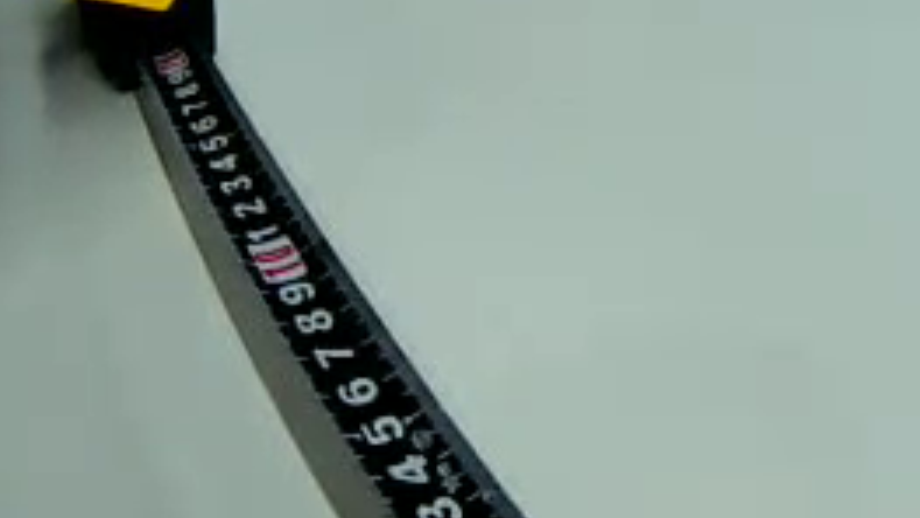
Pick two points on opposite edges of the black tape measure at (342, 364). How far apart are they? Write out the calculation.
Physical span ≈ 1.9 cm
Endpoints: (313, 385), (387, 333)
Span in pixels = √((387 - 313)² + (385 - 333)²) = 90 px
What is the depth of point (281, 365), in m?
0.154
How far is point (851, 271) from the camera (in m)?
0.184
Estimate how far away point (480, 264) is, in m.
0.177
